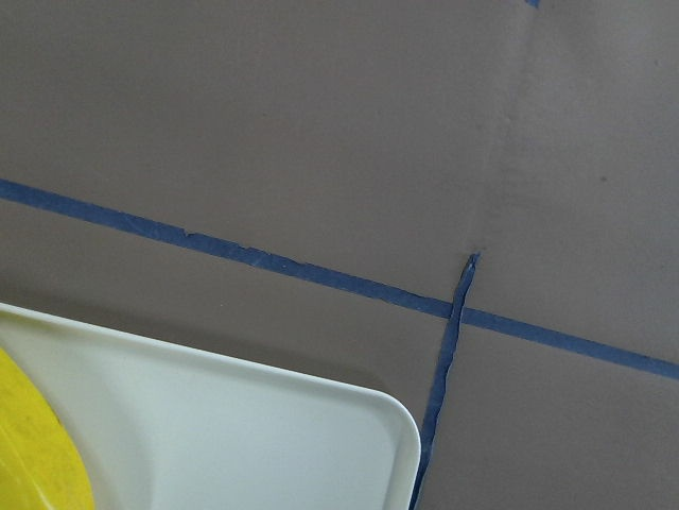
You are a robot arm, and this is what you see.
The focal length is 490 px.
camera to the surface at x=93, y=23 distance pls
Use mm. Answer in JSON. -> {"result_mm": 272}
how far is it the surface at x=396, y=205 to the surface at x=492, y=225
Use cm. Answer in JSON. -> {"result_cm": 6.4}
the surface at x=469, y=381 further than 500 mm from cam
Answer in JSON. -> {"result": false}
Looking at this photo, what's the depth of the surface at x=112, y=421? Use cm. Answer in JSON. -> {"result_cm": 26.5}
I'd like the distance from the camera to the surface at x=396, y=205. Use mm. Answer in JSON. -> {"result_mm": 298}
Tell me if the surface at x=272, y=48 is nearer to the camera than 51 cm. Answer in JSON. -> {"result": true}
